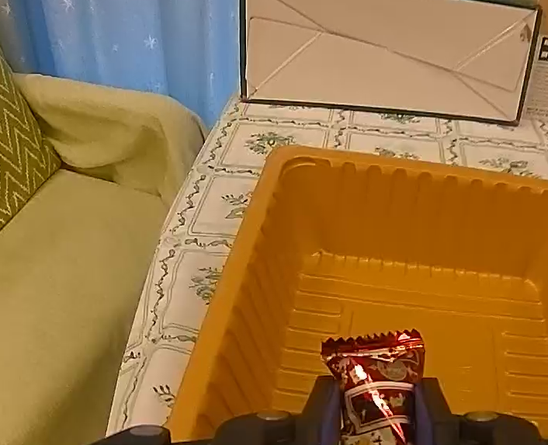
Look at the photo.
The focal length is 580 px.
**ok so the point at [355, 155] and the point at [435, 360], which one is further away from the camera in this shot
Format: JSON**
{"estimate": "point at [355, 155]"}

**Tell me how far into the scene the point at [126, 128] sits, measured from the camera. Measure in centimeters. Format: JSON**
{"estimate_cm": 100.8}

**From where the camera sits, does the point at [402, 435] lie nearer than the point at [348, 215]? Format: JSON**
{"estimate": true}

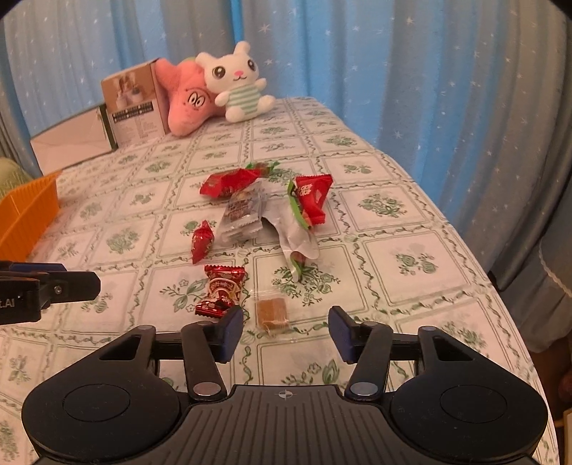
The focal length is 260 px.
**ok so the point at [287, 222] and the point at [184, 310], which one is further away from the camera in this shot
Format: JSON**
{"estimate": "point at [287, 222]"}

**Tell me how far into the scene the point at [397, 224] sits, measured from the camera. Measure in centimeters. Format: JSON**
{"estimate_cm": 26.1}

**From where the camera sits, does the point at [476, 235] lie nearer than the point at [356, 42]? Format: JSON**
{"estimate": false}

